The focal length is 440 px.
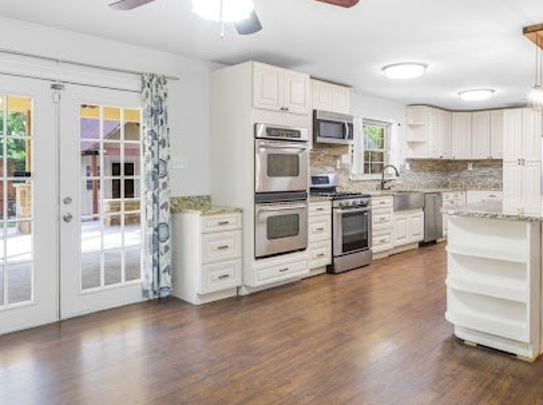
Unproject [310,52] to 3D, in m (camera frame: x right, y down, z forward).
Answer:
(0.38, -1.44, 4.17)

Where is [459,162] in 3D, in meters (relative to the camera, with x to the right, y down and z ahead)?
(3.58, -0.77, 8.26)

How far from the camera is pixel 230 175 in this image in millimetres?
4402

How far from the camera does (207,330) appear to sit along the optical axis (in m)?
3.41

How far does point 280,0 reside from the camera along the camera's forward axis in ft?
9.55

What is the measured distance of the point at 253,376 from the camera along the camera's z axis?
265cm

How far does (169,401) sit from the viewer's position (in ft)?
7.83

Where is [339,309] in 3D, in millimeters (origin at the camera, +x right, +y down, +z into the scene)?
(592, 926, 3873)

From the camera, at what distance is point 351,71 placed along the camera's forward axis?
4941mm

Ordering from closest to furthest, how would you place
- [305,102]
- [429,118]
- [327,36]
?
[327,36] → [305,102] → [429,118]

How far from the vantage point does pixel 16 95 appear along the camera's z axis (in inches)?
134

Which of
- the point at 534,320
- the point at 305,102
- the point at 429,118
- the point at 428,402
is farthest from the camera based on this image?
the point at 429,118

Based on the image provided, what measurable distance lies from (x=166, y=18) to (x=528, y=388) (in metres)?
3.37

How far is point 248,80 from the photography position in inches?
165

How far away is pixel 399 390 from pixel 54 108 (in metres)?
3.23

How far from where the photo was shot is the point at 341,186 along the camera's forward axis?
617 centimetres

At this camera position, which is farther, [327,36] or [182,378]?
[327,36]

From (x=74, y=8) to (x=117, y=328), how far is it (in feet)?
7.79

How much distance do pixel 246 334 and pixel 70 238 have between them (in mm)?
1685

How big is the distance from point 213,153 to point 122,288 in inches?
61.7

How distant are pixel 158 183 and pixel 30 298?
1365 millimetres

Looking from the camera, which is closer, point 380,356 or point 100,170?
point 380,356
